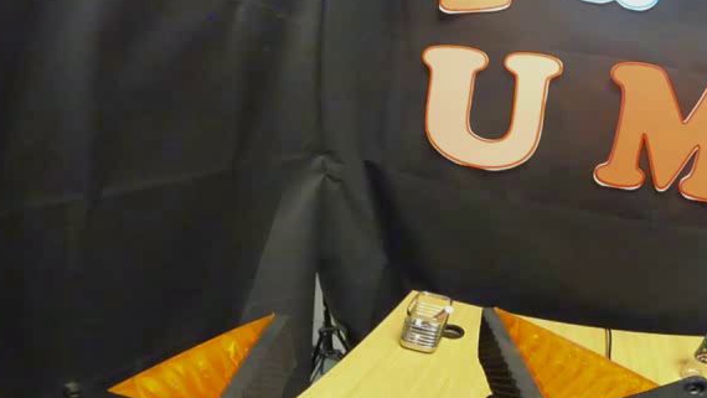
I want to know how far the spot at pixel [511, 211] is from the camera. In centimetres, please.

82.6

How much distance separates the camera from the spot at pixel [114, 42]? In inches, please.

19.7

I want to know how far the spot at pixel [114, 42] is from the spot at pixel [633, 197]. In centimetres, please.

101.1

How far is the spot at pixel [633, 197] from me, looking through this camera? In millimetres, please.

671

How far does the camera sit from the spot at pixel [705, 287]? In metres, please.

0.618

